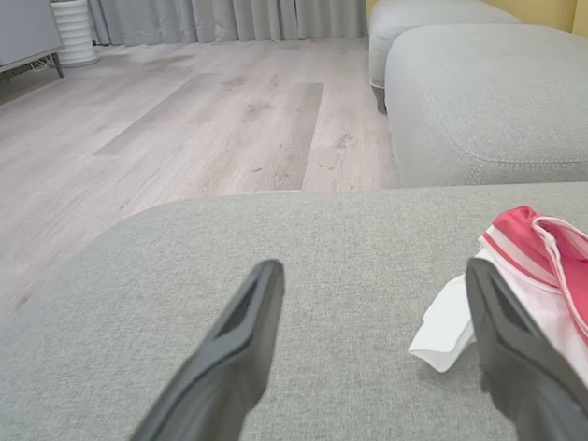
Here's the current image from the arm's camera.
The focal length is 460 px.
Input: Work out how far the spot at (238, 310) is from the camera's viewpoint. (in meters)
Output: It's roughly 0.09 m from the lens.
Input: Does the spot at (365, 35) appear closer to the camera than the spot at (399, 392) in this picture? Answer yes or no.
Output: no
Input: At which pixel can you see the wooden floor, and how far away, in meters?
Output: (56, 154), 1.70 m
